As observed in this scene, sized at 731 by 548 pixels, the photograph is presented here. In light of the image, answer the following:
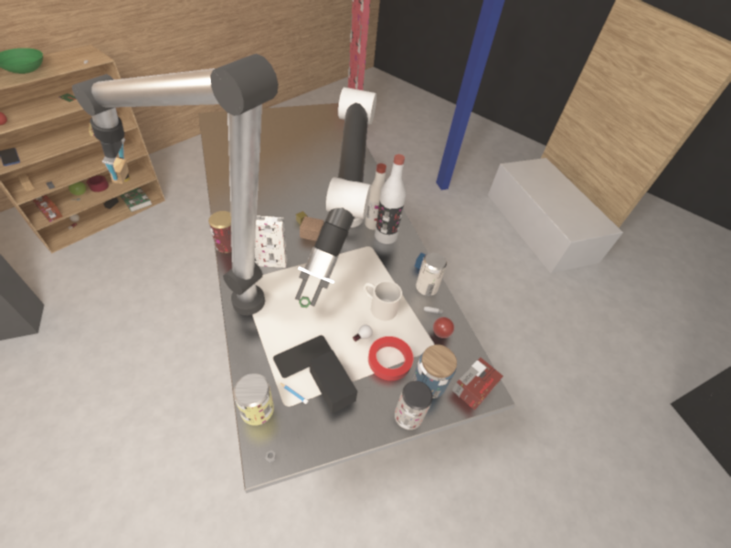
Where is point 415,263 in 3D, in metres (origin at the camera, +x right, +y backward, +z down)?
(0.155, -1.249, -0.033)

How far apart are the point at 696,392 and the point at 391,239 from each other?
164.5cm

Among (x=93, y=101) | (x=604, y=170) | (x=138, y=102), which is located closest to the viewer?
(x=138, y=102)

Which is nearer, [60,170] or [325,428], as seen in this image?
[325,428]

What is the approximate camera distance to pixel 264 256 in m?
1.173

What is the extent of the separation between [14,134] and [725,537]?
365.5 centimetres

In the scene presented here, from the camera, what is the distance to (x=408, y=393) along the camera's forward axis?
853 millimetres

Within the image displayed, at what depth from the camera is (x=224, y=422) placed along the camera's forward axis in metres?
1.726

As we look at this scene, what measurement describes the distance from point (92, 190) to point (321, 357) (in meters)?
2.132

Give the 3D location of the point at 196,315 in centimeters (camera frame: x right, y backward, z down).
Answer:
(-86.4, -206.3, 21.3)

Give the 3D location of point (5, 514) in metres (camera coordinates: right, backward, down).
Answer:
(-1.297, -1.448, 0.866)

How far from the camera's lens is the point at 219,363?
190.3 cm

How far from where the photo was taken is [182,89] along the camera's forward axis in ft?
2.161

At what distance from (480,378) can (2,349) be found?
214.4cm

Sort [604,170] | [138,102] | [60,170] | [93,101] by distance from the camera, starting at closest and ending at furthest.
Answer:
[138,102] → [93,101] → [60,170] → [604,170]

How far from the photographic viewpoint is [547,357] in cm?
208.0

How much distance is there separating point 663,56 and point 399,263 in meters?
1.950

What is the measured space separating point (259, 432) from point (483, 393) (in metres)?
0.519

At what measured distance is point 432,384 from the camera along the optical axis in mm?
922

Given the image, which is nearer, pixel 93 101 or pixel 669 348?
pixel 93 101

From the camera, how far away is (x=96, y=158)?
227.3cm

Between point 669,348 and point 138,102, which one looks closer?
point 138,102

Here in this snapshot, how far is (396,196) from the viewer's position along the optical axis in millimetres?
1174
